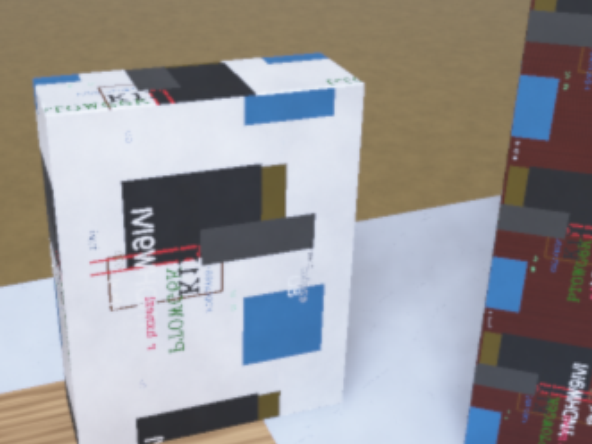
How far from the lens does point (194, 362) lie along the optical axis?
18.98 inches

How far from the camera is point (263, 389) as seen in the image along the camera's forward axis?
0.509 meters

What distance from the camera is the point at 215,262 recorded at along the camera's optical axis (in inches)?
18.03

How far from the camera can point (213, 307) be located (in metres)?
0.470

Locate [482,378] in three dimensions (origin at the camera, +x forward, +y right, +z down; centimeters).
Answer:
(47.5, 10.0, 8.4)

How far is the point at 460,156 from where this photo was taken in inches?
103.80

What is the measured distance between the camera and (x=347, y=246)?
0.485 meters

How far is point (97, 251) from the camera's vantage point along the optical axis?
16.91 inches

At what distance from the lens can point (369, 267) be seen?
68.7 cm

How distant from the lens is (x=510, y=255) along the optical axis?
17.26 inches
